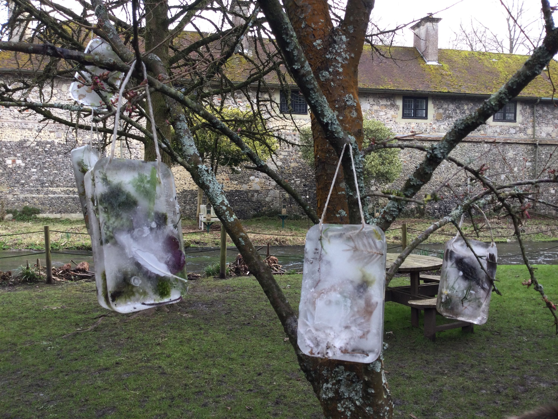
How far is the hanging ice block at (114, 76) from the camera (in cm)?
236.9
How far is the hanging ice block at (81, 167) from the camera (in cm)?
181.2
